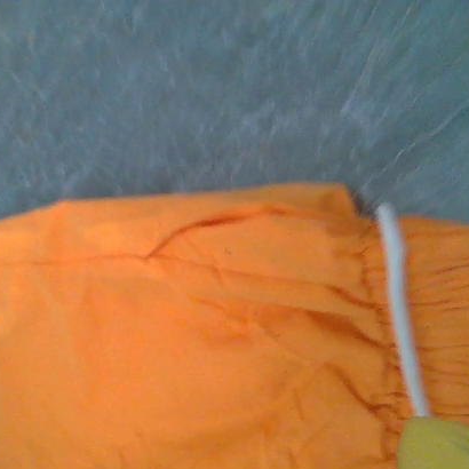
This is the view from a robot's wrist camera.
> From where the camera sits, is the white drawstring at (398,319) farther or closer than the orange shorts at (176,378)? Format: JSON
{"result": "closer"}
> In the photo, is the orange shorts at (176,378) further right or further left than the white drawstring at (398,319)? Format: JSON
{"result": "left"}
